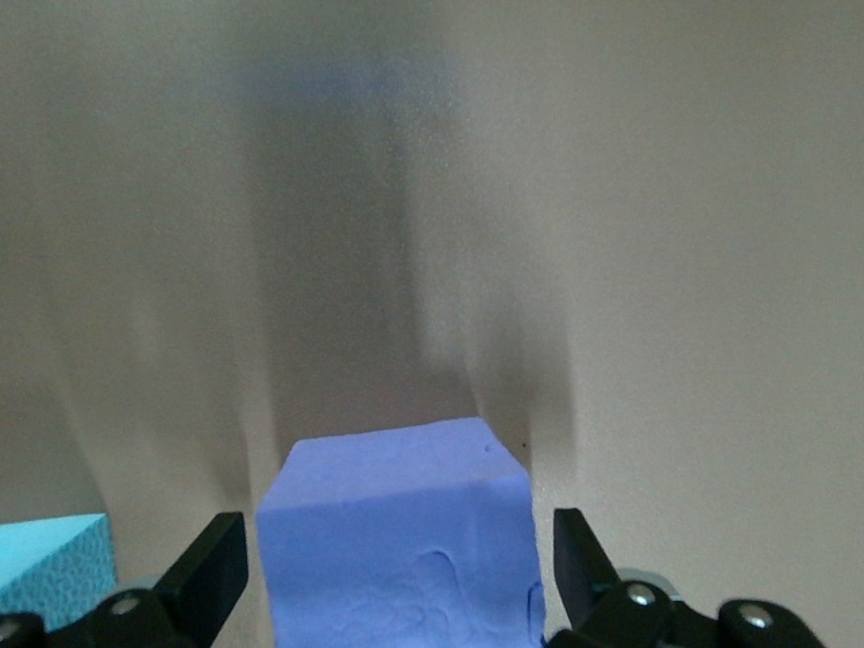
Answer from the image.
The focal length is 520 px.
- Need depth of the blue-violet cube at (400,540) from the camera. A rough figure will do.
- The depth is 11cm.
